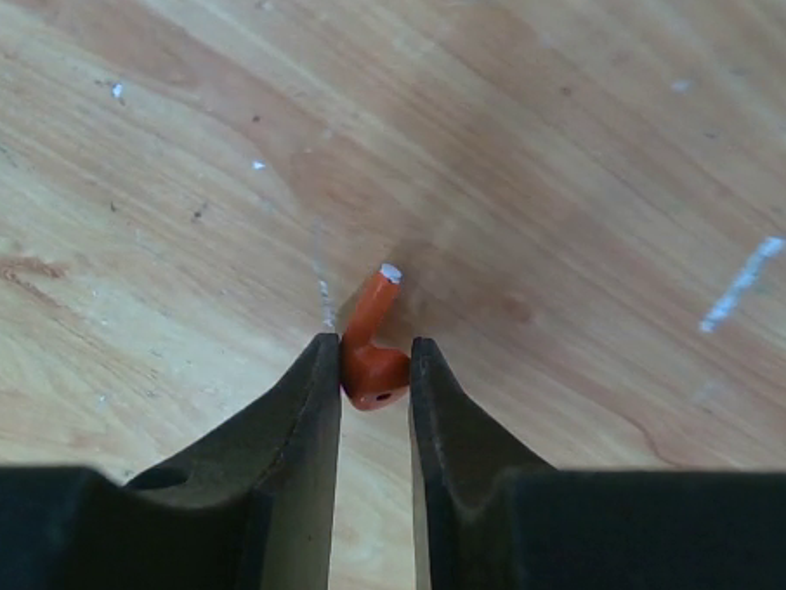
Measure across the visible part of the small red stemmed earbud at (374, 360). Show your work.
True size ≈ 3.0 cm
Opposite edges: (369, 277), (378, 409)
Apparent size = sqrt((378 - 369)^2 + (409 - 277)^2) = 132 px
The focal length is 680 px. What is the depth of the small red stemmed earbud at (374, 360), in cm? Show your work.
Distance from the camera = focal length * true size / apparent size = 680 * 3.0 / 132 = 15.5 cm
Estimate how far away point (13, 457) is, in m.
0.183
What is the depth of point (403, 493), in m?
0.183
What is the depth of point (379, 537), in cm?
19.3
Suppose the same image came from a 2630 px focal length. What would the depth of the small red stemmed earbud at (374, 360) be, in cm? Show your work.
Distance from the camera = focal length * true size / apparent size = 2630 * 3.0 / 132 = 59.8 cm
